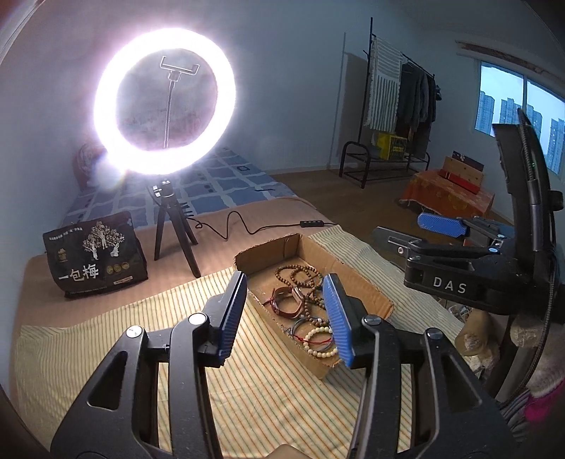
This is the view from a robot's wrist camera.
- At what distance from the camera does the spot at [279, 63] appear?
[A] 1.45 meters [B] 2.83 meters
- A
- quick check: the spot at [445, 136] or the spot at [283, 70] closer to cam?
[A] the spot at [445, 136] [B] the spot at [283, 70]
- B
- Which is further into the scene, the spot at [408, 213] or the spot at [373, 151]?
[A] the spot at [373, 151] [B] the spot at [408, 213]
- A
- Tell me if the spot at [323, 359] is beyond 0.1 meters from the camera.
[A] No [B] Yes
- B
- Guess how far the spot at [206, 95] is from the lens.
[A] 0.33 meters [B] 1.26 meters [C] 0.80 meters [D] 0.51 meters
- A
